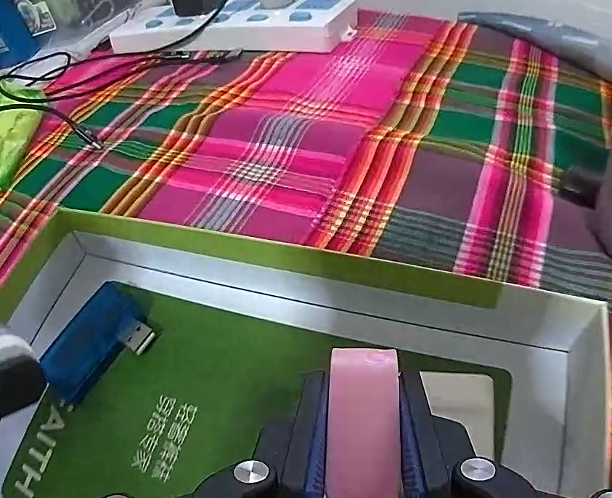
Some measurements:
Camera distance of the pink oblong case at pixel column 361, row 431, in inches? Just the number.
3.9
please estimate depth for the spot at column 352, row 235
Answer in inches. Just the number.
8.1
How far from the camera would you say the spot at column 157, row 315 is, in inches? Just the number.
7.4
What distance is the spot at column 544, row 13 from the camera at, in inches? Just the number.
16.2
